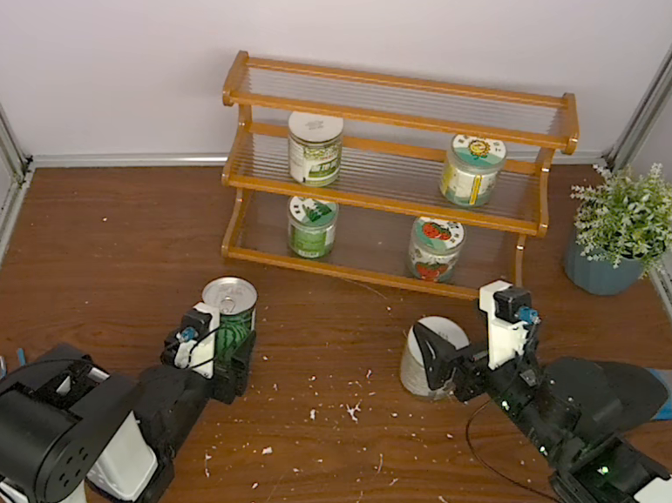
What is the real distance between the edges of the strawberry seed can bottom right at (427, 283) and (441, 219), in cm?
10.7
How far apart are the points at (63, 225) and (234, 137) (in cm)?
36.9
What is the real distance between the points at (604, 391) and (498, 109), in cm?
44.3
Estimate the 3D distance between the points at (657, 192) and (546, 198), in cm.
14.9
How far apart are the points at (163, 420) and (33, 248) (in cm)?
53.4
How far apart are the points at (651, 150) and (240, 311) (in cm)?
86.3
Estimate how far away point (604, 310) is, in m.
1.024
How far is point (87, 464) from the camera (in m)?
0.526
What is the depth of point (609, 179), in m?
0.968
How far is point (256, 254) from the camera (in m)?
1.083
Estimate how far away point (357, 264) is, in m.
1.060
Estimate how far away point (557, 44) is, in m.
1.067
